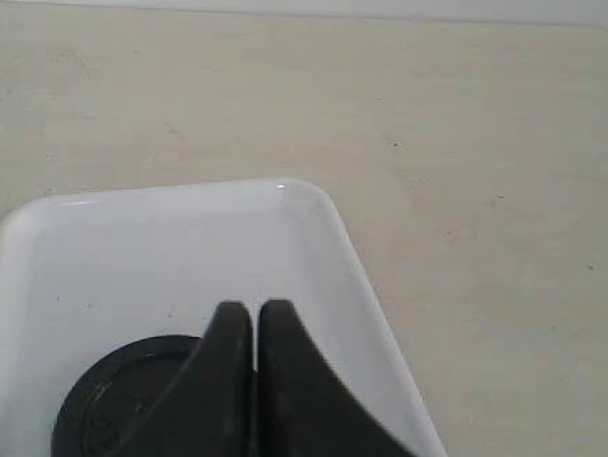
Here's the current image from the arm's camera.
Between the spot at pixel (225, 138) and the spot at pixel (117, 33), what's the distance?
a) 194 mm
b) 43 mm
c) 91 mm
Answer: a)
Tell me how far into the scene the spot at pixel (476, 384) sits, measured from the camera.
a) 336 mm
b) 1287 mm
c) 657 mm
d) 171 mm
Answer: a)
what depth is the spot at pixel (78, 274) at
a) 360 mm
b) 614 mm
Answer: a)
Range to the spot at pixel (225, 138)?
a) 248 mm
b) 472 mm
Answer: b)
